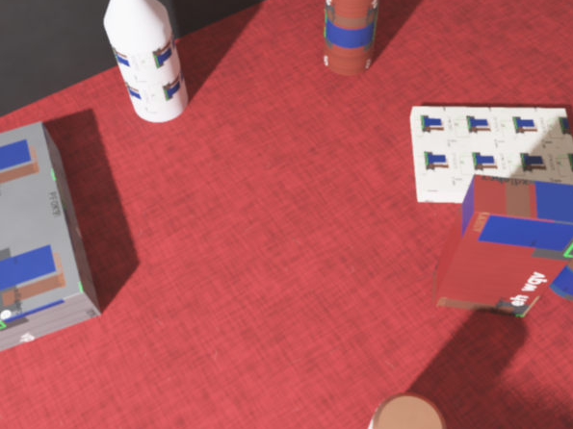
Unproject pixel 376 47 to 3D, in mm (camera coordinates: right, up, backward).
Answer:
(121, 225, -807)

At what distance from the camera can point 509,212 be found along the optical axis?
453mm

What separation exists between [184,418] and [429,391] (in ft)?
0.765

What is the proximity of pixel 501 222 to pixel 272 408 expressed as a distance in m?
0.271

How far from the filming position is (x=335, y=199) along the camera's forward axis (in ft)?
2.229

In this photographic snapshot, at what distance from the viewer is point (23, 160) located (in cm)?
65.0

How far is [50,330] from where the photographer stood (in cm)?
59.8

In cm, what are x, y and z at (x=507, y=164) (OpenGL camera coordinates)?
(25.2, 5.7, -67.4)

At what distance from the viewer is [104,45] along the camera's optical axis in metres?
0.768

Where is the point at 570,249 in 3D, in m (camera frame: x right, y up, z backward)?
(0.230, -0.028, -0.476)

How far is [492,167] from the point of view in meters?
0.671

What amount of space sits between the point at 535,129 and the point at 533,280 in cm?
24.5

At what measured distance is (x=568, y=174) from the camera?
0.664m

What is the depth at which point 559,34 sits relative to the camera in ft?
2.665

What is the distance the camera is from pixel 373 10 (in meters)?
0.698
